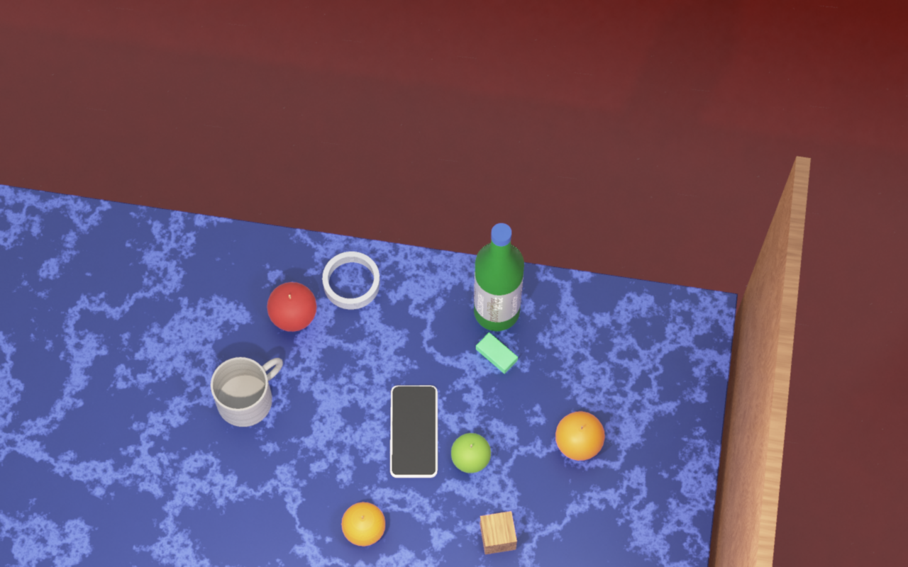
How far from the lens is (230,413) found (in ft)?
9.275

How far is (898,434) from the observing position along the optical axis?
12.088ft

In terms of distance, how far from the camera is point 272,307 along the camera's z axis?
2.896m

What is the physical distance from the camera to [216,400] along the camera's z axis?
110.95 inches

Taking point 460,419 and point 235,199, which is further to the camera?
point 235,199

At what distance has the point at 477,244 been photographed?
385.2 cm

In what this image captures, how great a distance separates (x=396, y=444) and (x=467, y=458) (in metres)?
0.126

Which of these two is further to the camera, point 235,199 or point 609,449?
point 235,199

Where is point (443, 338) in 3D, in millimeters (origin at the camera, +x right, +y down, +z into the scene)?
(-17, 89, 2940)

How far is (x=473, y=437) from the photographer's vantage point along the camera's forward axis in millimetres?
2816

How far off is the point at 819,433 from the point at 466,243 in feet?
2.743

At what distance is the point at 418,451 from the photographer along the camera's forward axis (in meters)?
2.855

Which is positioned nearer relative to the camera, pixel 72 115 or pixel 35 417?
pixel 35 417

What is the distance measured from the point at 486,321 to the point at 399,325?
0.146 meters

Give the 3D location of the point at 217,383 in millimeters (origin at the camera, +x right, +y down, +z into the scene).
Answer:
(-375, 158, 2864)

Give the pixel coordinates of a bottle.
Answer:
(498, 281)

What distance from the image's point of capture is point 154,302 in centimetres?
296.4

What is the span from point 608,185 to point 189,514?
1.437 meters
